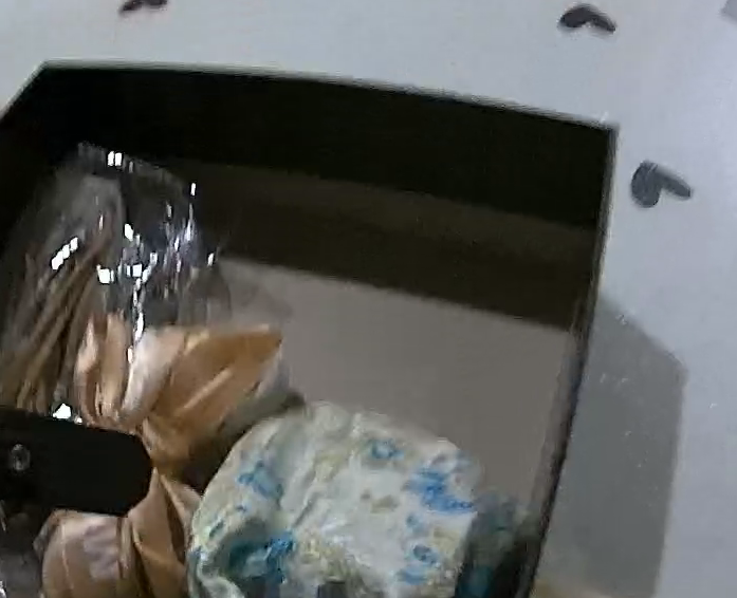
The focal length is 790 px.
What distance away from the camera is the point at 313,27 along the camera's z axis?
36.8 cm

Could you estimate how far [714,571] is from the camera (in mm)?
199

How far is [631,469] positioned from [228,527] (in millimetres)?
126

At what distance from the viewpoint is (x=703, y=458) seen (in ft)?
0.723

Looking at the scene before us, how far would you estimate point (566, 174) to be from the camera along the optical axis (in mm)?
227

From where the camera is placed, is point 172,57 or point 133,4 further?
point 133,4

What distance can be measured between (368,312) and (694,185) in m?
0.141

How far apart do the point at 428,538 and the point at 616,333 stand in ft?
0.411

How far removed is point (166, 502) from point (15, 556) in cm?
5.3

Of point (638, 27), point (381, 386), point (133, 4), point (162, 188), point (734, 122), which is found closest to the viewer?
point (381, 386)

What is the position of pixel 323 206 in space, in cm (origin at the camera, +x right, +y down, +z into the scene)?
(-1.5, -3.2, 26.8)

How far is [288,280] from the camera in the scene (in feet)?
0.877

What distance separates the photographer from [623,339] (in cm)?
24.8

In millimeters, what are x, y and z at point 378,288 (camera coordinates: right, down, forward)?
(3, -3, 263)

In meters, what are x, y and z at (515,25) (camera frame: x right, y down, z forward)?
(0.071, -0.132, 0.358)

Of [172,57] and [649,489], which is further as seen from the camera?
[172,57]

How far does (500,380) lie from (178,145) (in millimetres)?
136

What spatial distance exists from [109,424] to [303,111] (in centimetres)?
11.4

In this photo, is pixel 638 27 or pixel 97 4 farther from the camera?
pixel 97 4

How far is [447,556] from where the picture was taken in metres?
0.149

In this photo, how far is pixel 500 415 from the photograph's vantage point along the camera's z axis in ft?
0.760

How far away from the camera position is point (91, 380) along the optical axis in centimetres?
20.1

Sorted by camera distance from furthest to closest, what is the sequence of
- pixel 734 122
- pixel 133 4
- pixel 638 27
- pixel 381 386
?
pixel 133 4
pixel 638 27
pixel 734 122
pixel 381 386
